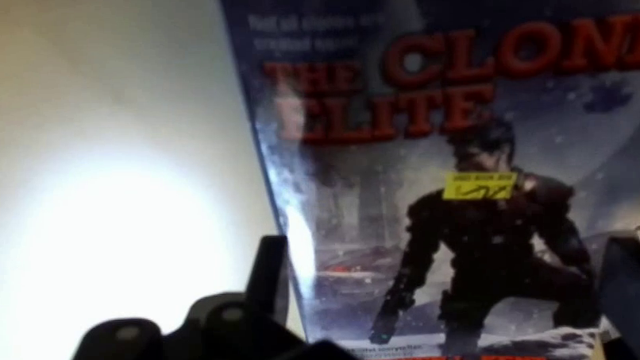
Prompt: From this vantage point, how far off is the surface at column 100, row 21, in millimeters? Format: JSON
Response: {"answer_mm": 162}

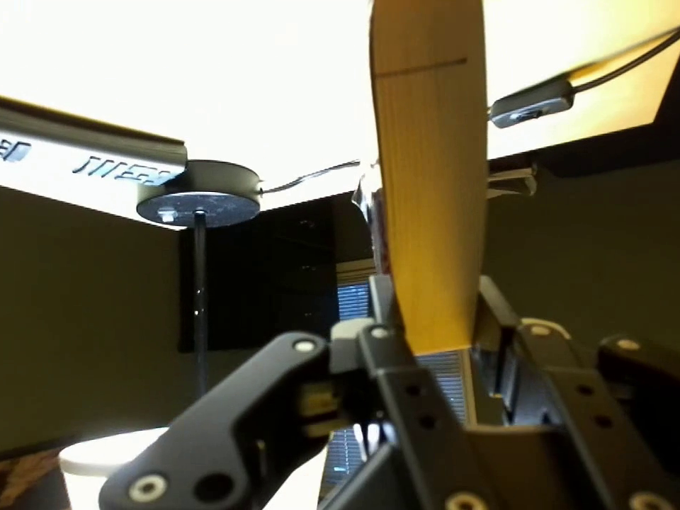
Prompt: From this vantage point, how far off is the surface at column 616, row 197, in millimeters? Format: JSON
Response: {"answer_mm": 2574}

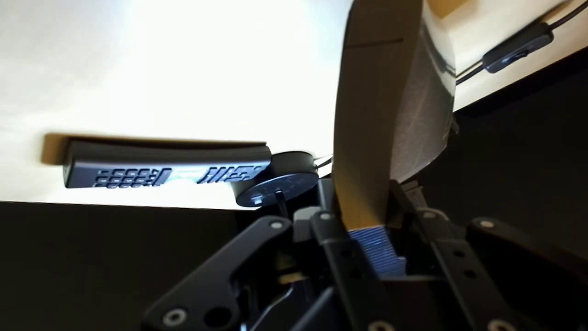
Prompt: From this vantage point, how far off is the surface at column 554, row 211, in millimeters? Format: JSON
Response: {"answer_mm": 2248}

